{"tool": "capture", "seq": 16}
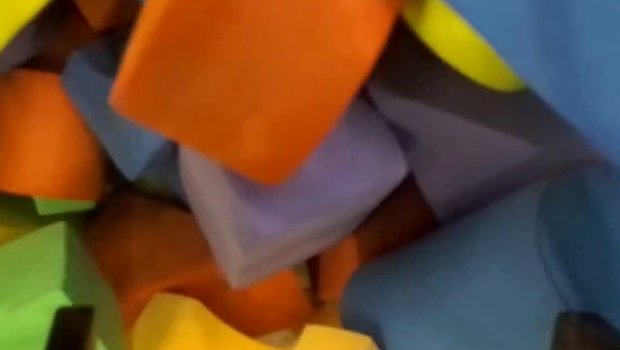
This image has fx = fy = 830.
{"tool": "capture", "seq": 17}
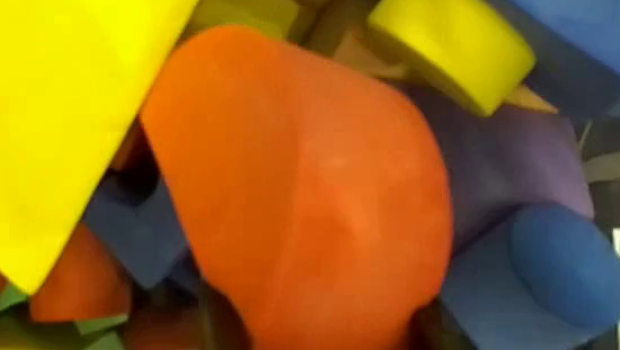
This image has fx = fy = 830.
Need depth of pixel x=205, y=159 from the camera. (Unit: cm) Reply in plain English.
Around 16.8 centimetres.
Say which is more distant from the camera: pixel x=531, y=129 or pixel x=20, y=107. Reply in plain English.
That's pixel x=531, y=129.
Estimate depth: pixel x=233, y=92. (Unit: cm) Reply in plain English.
Somewhere near 16.7 centimetres.
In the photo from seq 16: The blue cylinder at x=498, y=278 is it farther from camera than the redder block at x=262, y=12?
yes
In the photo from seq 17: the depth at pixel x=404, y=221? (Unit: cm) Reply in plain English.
I'd estimate 16.3 centimetres.
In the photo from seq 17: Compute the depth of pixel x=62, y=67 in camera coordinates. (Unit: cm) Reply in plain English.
I'd say 17.3 centimetres.
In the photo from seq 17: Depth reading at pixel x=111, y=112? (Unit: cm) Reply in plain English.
Its depth is about 17.9 centimetres.
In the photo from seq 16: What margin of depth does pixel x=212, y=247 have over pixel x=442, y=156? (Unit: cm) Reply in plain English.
That's about 4.1 centimetres.
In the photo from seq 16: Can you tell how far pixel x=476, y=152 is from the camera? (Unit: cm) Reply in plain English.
18.6 centimetres from the camera.
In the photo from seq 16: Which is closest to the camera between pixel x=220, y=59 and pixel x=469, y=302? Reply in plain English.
Pixel x=220, y=59 is closest.
